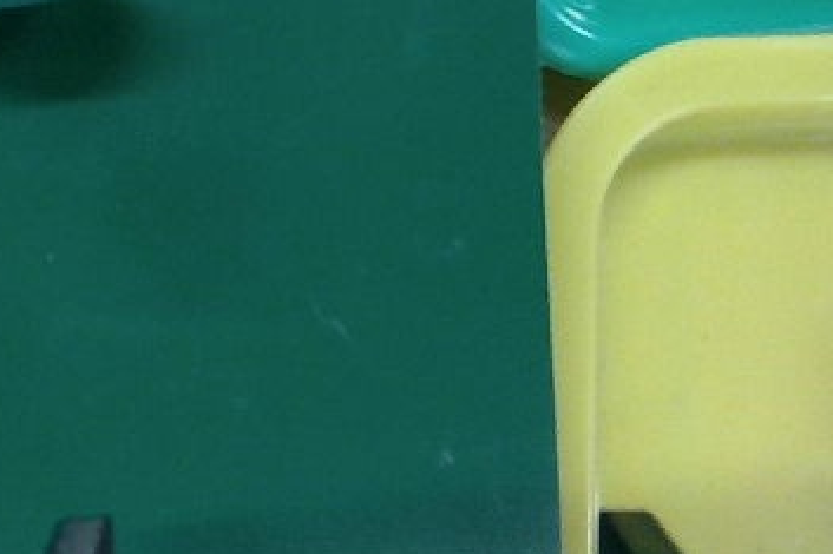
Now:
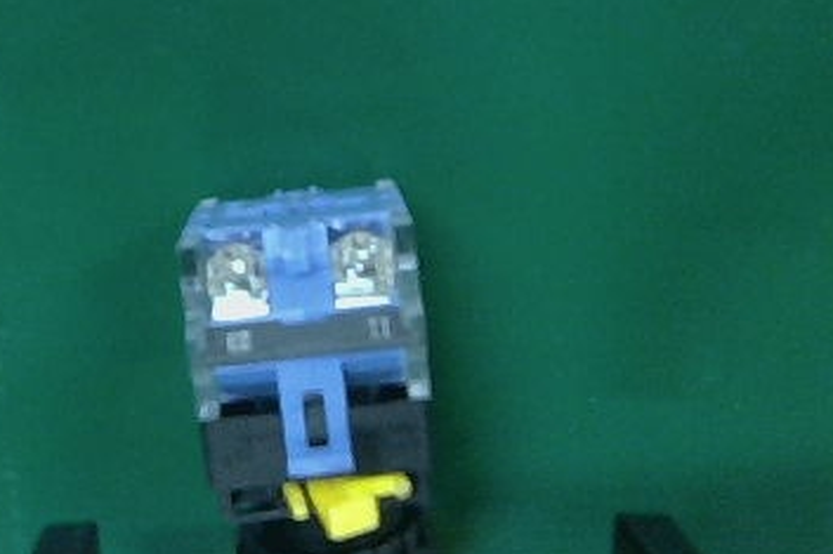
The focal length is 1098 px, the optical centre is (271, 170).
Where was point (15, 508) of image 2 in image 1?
out of view
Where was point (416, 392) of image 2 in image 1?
moved
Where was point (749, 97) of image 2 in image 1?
out of view
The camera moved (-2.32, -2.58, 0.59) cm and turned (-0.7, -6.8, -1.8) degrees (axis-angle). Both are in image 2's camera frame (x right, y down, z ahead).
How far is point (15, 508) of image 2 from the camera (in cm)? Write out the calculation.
In image 1: out of view, so can't triangulate
Depth ≈ 17.4 cm
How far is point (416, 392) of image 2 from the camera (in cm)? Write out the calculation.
In image 1: it moved, so can't triangulate
Depth ≈ 14.5 cm
